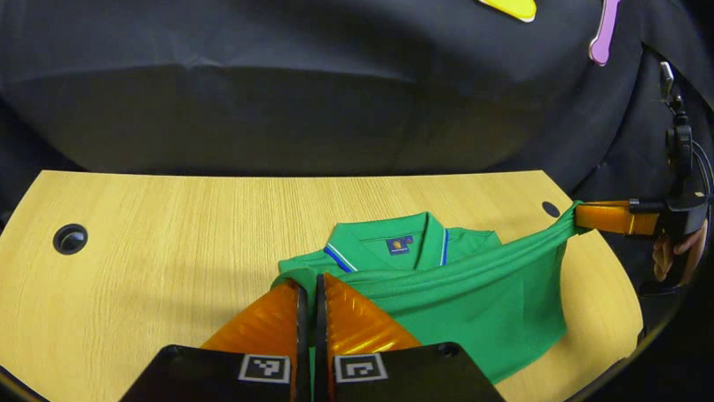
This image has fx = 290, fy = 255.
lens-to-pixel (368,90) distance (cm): 34.0
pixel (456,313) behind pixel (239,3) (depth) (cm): 7.6
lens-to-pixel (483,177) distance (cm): 55.5
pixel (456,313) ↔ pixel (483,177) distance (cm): 36.9
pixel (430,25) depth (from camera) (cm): 28.3
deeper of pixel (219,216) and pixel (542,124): pixel (542,124)
